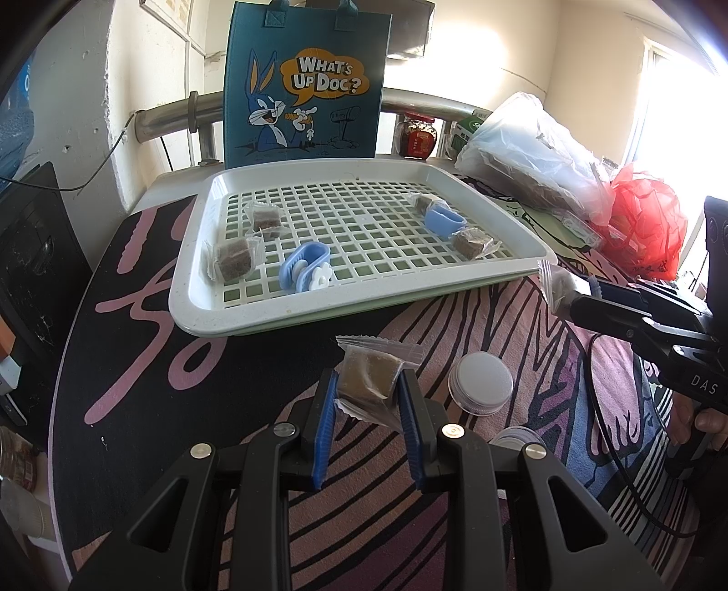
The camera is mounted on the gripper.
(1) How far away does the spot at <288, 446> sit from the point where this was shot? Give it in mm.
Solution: The camera is 73 mm from the spot at <288, 446>.
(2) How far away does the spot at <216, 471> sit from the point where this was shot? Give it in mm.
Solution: The camera is 60 mm from the spot at <216, 471>.
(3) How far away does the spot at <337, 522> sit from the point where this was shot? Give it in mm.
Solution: The camera is 96 mm from the spot at <337, 522>.
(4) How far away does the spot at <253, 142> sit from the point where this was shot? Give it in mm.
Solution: The camera is 354 mm from the spot at <253, 142>.
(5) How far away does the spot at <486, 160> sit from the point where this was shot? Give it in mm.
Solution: The camera is 416 mm from the spot at <486, 160>.
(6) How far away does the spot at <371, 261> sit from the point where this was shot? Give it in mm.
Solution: The camera is 213 mm from the spot at <371, 261>.
